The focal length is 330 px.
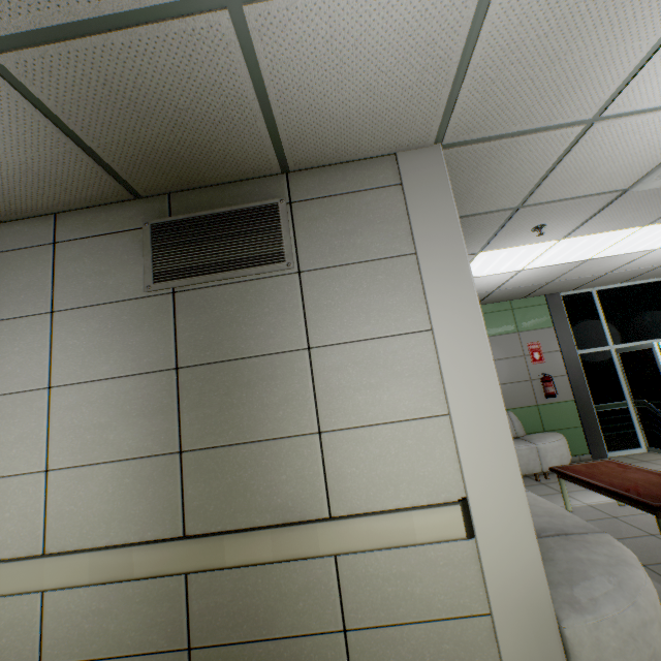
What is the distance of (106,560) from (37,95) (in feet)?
7.57

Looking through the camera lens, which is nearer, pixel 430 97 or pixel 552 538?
pixel 430 97

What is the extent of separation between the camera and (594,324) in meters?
6.79

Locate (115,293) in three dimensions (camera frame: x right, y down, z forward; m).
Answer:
(-1.39, -0.24, 2.14)

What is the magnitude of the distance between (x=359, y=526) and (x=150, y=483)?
1.20 m

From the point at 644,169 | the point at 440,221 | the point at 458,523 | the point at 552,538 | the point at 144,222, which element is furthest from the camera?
the point at 644,169

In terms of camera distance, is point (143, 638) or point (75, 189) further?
point (75, 189)

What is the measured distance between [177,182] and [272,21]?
3.76 feet

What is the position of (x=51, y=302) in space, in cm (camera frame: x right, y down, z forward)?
(-182, -19, 216)

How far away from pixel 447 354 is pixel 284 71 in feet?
5.37

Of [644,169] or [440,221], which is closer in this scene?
[440,221]

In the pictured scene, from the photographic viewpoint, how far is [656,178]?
2.84 metres

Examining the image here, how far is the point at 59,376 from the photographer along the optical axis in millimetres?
2055

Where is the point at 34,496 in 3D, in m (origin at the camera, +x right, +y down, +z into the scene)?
(-1.72, 0.96, 1.92)

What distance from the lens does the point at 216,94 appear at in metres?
1.59

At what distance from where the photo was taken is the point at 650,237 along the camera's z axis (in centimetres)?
438

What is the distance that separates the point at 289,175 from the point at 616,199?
3231 mm

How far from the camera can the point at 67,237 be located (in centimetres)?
224

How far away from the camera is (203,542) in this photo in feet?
5.77

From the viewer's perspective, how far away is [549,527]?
2.50 meters

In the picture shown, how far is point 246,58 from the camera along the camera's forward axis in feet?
4.78

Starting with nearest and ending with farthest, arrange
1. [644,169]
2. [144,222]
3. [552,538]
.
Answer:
1. [144,222]
2. [552,538]
3. [644,169]

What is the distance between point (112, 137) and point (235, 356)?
4.38 feet
